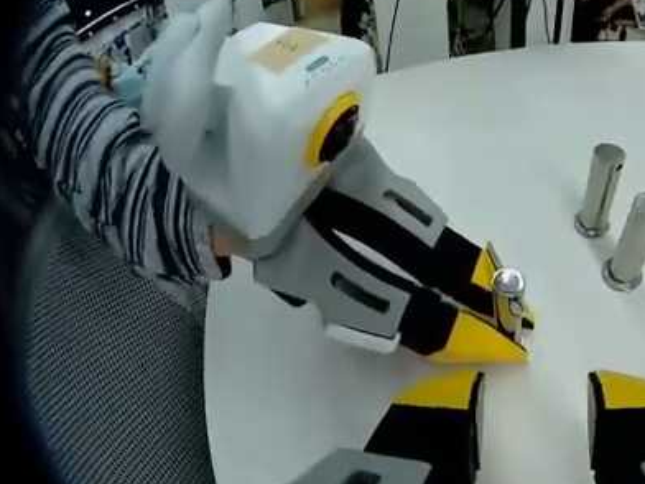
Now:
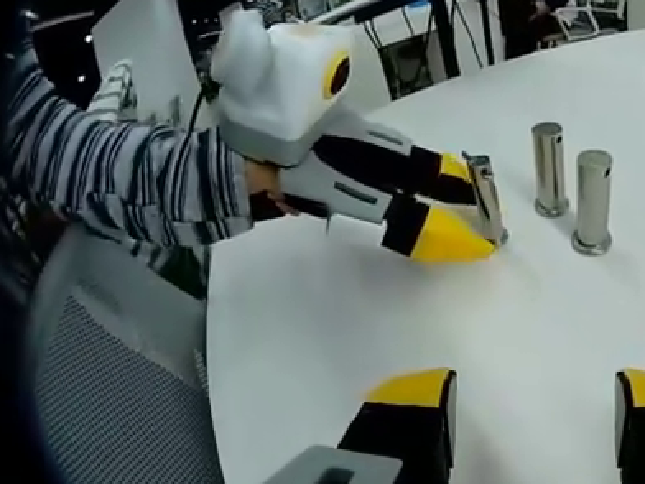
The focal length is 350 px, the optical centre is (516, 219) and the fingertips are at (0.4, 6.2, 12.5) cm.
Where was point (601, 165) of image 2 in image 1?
out of view
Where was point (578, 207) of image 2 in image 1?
[619, 243]
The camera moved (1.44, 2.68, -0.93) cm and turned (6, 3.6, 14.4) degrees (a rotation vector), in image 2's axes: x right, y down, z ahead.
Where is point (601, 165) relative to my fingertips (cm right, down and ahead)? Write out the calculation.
In image 1: out of view, so can't triangulate
Depth by eye ≈ 17.9 cm
Right of the camera ≈ 4.5 cm
Down from the camera ≈ -2.9 cm
Offset = (right, down, depth) - fingertips = (4.5, -2.9, 17.9) - (0.4, 6.2, 12.5) = (4.1, -9.1, 5.4) cm
Between the fingers? no
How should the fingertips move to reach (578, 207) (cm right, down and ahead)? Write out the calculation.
In image 1: (619, 243)
Lens distortion: small
With the camera's turn undone = (619, 243) rotated by (-6, -3.6, -14.4) degrees = (604, 256)
Shift in y = 256 - 207 = 49 px
Pixels from centre = 256 - 219 = 37 px
Depth = (focal length · move down - pixels from centre · move ahead) / shift = (350 · 2.68 - 37 · (-0.93)) / 49 = (938 - (-34.41)) / 49 = 972.41 / 49 = 19.8 cm
Right of the camera = (x - centre x) · depth / focal length = (578 - 516) · 19.8 / 350 = 3.5 cm
Down from the camera = (y - centre y) · depth / focal length = (207 - 219) · 19.8 / 350 = -0.7 cm
Offset = (right, down, depth) - fingertips = (3.5, -0.7, 19.8) - (0.4, 6.2, 12.5) = (3.1, -6.9, 7.3) cm
Between the fingers? no
